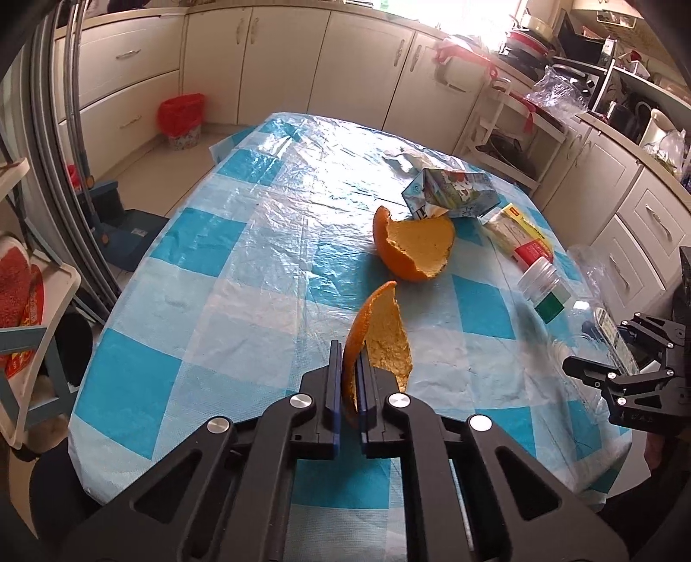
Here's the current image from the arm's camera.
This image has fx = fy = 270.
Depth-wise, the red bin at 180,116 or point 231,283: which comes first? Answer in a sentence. I'd say point 231,283.
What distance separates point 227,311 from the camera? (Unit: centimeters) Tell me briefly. About 13.9 centimeters.
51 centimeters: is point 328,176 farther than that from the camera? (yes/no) no
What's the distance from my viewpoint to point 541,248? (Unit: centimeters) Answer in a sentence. It's about 26.3 centimeters away.
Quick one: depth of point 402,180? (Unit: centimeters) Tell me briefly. Close to 29.3 centimeters.
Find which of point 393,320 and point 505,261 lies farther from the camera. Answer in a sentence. Point 505,261, it's more distant.
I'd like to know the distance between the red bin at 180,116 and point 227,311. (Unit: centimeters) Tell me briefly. Best guess: 126.6 centimeters.
